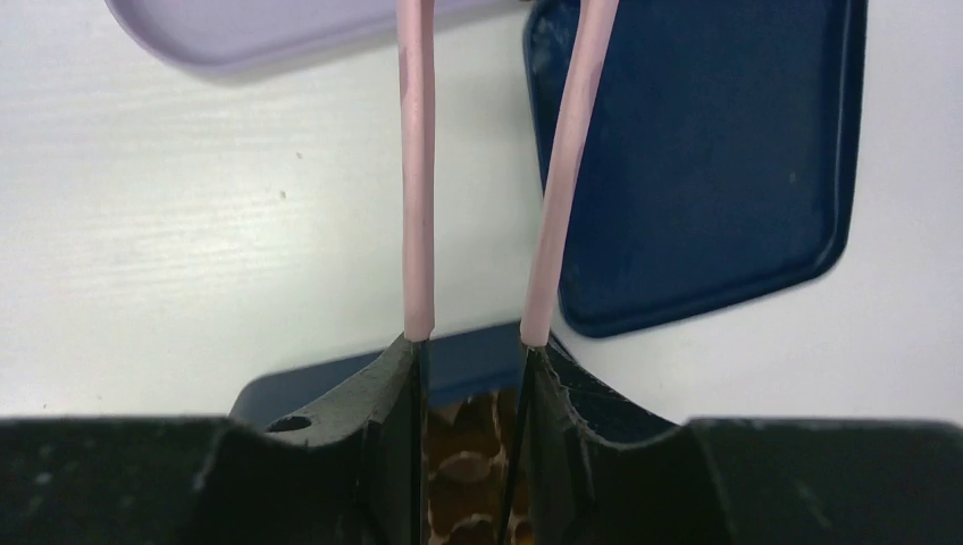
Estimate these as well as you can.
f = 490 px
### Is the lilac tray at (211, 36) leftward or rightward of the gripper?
left

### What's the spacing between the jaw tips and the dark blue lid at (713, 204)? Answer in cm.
19.8

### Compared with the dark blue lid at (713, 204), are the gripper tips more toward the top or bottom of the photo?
bottom

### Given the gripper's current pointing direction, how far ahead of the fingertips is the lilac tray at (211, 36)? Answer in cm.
12.9

